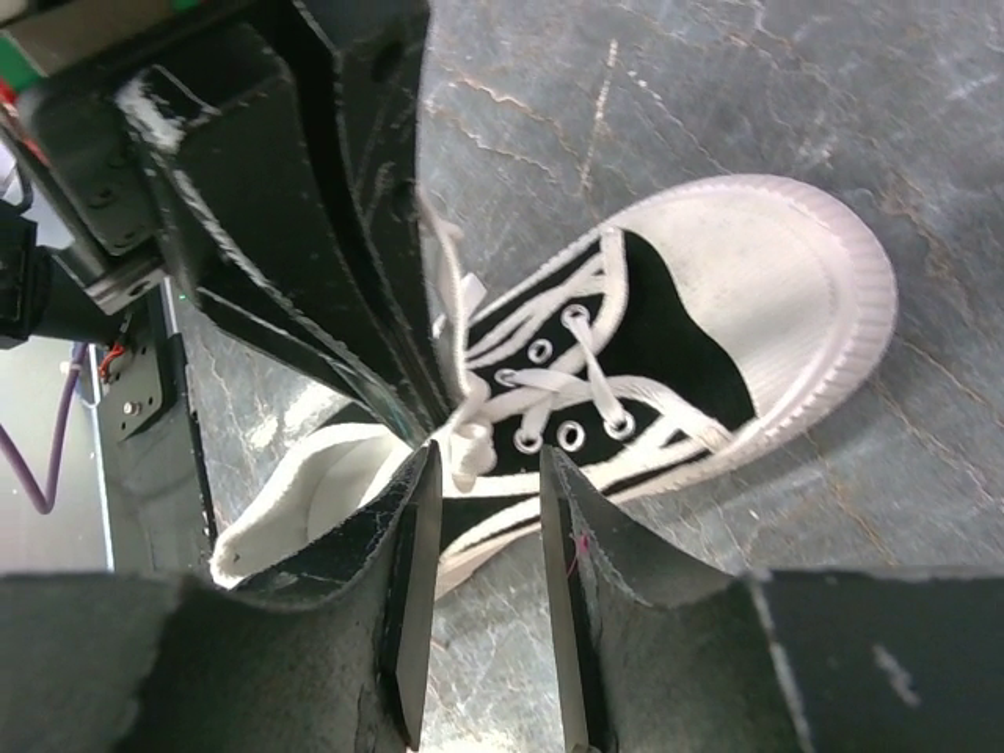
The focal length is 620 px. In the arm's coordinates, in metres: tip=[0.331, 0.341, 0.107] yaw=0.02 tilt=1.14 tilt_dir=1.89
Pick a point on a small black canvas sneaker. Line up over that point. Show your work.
Small black canvas sneaker: at (723, 312)
Going straight down, the gripper lands at: (632, 471)
Offset right in the image ≈ 0.047 m
Offset up in the image ≈ 0.042 m
Image right, in the arm's axes = (cos(yaw), sin(yaw)) = (cos(0.02), sin(0.02)) = (1.000, 0.020)
Image up, in the arm's axes = (-sin(yaw), cos(yaw)) = (-0.020, 1.000)
Move = offset right × image right + offset up × image up = 0.047 × (1.000, 0.020) + 0.042 × (-0.020, 1.000) = (0.046, 0.043) m
New position = tip + move = (0.331, 0.341) + (0.046, 0.043) = (0.377, 0.384) m
Length of the move = √(0.046² + 0.043²) = 0.063 m
Lined up to begin with (within 0.02 m)? 0.063 ≥ 0.02, so no
